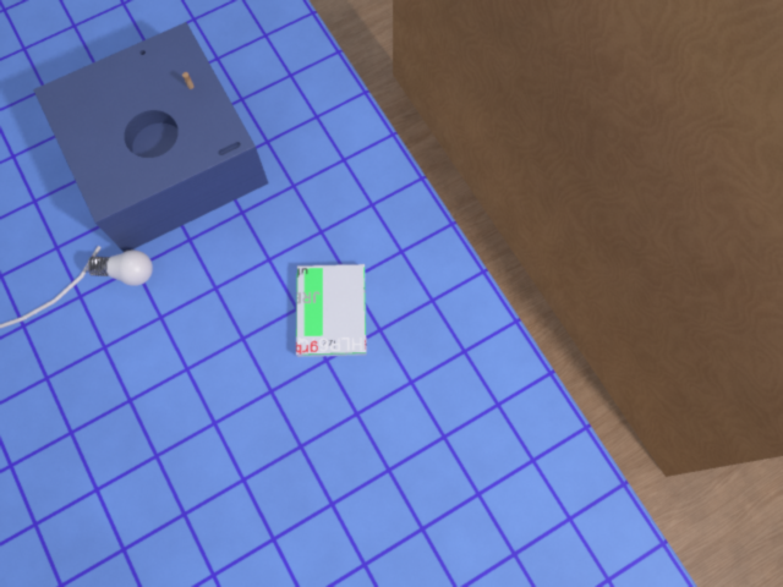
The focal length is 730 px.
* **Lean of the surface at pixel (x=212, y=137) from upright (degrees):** 90
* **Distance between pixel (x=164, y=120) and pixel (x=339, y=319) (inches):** 8.7
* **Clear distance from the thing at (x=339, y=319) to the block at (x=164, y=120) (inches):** 3.4
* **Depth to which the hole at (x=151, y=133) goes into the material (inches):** 0.8
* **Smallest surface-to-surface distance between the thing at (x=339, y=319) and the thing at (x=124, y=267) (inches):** 4.7
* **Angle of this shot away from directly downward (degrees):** 18
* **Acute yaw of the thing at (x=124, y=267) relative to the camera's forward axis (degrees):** 87
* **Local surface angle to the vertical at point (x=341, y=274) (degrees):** 90
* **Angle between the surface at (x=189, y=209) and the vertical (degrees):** 0
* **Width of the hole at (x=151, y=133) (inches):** 1.7
